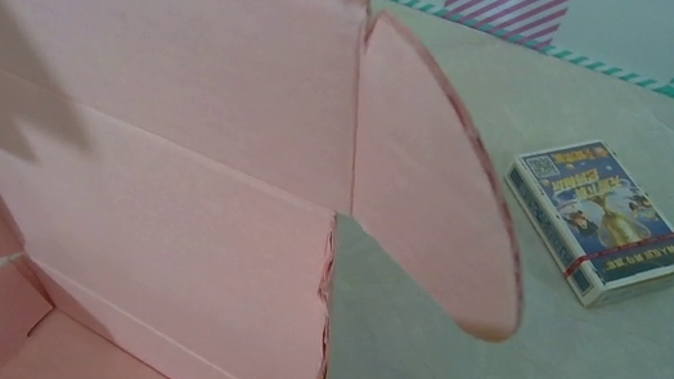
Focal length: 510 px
Question: Moving sideways at a steady speed, the paper box @ (x=612, y=244) would exit the picture slowest by heading which way, right or left?
Answer: left

Question: After a left-right mirror of this image, would the paper box @ (x=612, y=244) sit in the left or right half?
Answer: left

